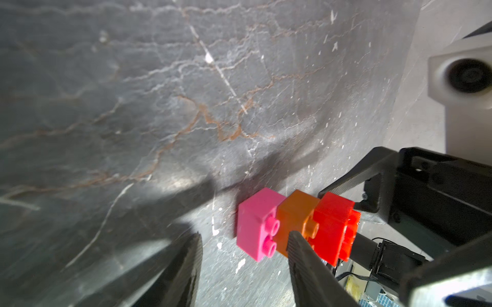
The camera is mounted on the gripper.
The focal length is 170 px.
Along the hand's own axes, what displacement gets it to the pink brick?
Right: 0.3 inches, then up: 0.2 inches, then forward: 0.3 inches.
